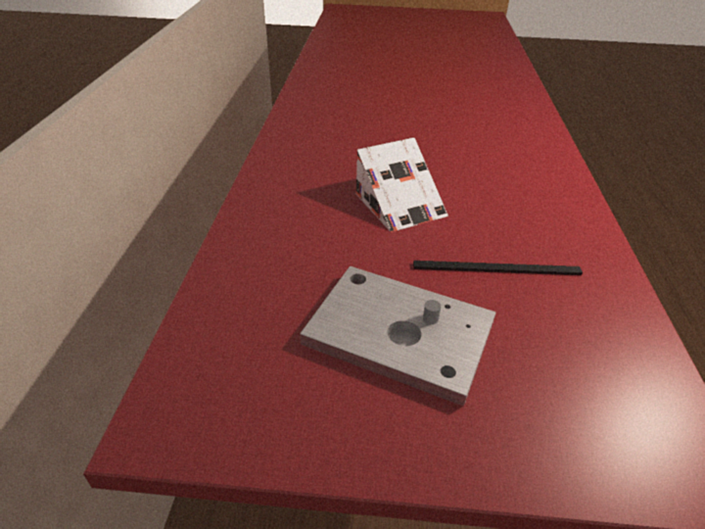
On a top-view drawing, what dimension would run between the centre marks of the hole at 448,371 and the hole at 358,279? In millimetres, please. 173
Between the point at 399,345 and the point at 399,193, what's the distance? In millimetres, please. 297
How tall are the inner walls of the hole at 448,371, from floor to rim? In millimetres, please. 15
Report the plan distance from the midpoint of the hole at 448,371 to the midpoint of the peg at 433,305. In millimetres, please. 79
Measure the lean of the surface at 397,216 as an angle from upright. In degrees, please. 55
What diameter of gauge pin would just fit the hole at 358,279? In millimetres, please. 21
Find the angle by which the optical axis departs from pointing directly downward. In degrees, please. 50
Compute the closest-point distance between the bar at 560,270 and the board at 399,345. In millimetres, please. 52
